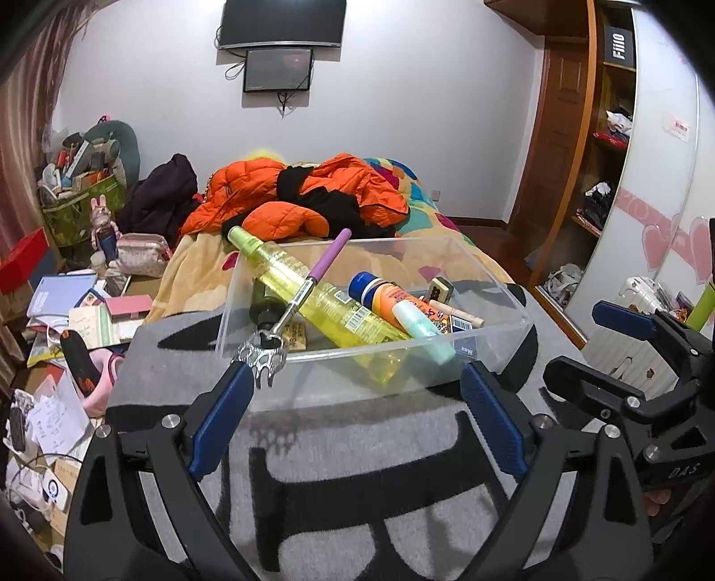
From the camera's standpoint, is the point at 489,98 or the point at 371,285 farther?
the point at 489,98

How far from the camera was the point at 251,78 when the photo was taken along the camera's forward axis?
114.0cm

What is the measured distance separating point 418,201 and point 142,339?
1.009m

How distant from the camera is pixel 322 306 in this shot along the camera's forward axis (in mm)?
232

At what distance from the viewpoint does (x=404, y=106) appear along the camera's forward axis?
154.9 centimetres

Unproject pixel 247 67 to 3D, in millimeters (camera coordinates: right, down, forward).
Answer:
(-626, -1255, 1089)

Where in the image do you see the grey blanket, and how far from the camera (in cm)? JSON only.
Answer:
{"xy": [358, 469], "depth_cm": 17.2}

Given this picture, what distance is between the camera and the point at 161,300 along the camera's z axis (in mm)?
579

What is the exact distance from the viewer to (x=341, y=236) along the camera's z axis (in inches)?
11.06

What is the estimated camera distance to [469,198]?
2.165 meters

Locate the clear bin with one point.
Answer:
[376,358]

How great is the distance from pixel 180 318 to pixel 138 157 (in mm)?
1681

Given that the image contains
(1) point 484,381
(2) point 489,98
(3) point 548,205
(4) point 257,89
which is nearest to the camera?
(1) point 484,381

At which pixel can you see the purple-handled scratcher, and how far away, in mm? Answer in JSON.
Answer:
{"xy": [309, 290], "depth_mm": 214}

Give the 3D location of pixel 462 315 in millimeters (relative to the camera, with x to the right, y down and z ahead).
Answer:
(110, 29, 275)

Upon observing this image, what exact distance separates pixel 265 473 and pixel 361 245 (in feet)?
0.801

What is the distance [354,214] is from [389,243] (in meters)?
0.368

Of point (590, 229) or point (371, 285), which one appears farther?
point (590, 229)

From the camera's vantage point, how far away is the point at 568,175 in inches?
59.01

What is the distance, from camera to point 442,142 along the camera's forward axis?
1.782 m
